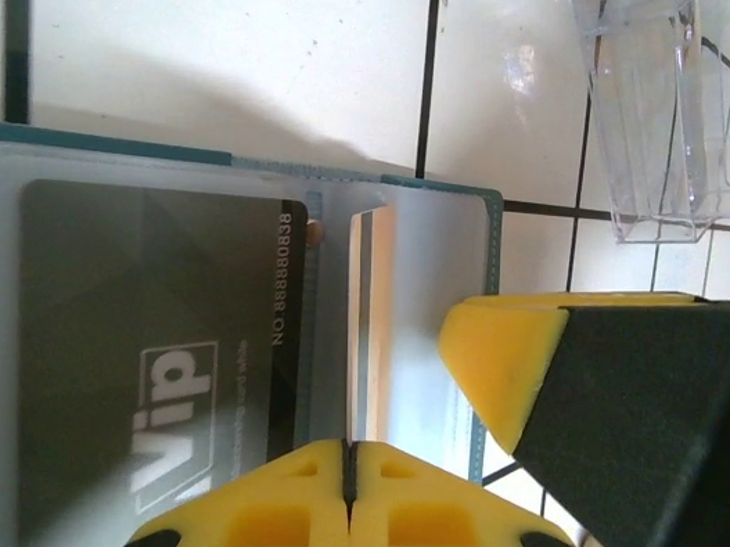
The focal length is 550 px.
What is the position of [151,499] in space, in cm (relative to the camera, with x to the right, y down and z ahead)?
(-3.8, 4.1, 9.7)

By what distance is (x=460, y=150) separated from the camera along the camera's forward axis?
165 mm

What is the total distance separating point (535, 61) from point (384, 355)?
0.390 ft

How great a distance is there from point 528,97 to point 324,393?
12.6cm

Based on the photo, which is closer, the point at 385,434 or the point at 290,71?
the point at 290,71

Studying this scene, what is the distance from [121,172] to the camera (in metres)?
0.086

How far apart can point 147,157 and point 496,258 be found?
0.114 metres

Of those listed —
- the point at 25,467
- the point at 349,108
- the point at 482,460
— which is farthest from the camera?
the point at 482,460

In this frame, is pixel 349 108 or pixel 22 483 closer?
pixel 22 483

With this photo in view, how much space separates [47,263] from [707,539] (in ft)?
0.437

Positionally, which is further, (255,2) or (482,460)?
(482,460)

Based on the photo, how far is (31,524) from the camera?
0.273 feet

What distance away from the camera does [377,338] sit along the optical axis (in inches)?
5.13

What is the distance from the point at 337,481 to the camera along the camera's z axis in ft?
0.250

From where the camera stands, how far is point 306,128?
0.407 ft

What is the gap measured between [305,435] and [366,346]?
0.079ft

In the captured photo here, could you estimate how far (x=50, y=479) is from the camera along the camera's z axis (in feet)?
0.275

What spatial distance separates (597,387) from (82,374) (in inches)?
3.91

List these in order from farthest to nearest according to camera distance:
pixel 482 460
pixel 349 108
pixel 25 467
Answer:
pixel 482 460, pixel 349 108, pixel 25 467

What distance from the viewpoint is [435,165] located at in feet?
0.520

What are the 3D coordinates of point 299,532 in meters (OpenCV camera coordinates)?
(-0.008, 0.034, 0.071)

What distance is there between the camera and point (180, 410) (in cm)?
9.9

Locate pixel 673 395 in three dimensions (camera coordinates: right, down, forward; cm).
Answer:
(6.1, 2.4, 11.1)
